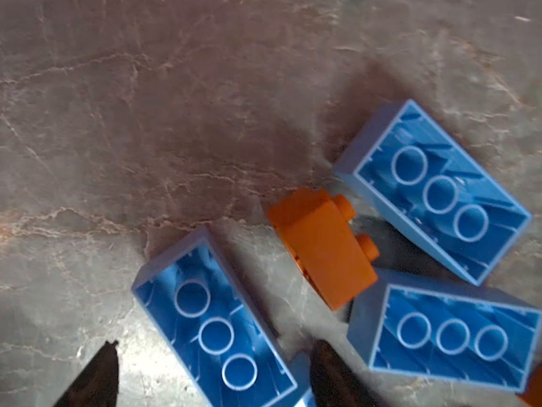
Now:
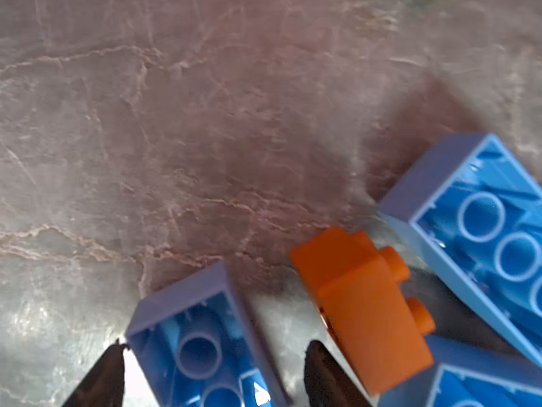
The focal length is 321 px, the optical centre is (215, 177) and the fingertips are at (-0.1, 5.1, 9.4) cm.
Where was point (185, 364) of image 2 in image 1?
[182, 307]
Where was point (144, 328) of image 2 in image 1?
[146, 282]
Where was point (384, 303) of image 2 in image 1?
[337, 236]
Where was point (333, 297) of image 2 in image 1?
[299, 239]
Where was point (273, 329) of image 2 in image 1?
[258, 278]
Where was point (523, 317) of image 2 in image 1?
[453, 244]
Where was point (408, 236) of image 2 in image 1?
[360, 190]
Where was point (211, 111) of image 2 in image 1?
[193, 102]
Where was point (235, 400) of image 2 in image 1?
[227, 330]
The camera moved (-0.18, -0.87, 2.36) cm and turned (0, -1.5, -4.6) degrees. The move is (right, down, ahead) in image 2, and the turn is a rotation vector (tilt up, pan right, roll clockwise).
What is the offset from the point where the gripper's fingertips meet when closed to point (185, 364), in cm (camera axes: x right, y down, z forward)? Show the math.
In image 1: (182, 307)
Lens distortion: small
With the camera's turn undone = (182, 307) rotated by (0, 1.5, 4.6) degrees = (180, 304)
Parallax in y = 304 - 364 = -60 px
Pixels from centre = 304 - 177 = 127 px
Depth = (focal length * move down - pixels from centre * move ahead) / parallax = (321 * (-0.87) - 127 * 2.36) / (-60) = (-279.27 - 299.72) / (-60) = -578.99 / (-60) = 9.6 cm
Right of the camera ~ -0.9 cm
Down from the camera ~ 5.3 cm
From the fingertips = (right, down, depth) - fingertips = (-0.9, 5.3, 9.6) - (-0.1, 5.1, 9.4) = (-0.8, 0.2, 0.2) cm
Between the fingers? yes
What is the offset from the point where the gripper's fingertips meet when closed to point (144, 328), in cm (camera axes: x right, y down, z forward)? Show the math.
In image 1: (146, 282)
Lens distortion: small
With the camera's turn undone = (146, 282) rotated by (0, 1.5, 4.6) degrees = (147, 276)
Parallax in y = 276 - 328 = -52 px
Pixels from centre = 276 - 177 = 99 px
Depth = (focal length * move down - pixels from centre * move ahead) / parallax = (321 * (-0.87) - 99 * 2.36) / (-52) = (-279.27 - 233.64) / (-52) = -512.91 / (-52) = 9.9 cm
Right of the camera ~ -2.2 cm
Down from the camera ~ 4.4 cm
From the fingertips = (right, down, depth) - fingertips = (-2.2, 4.4, 9.9) - (-0.1, 5.1, 9.4) = (-2.1, -0.7, 0.5) cm
Between the fingers? maybe
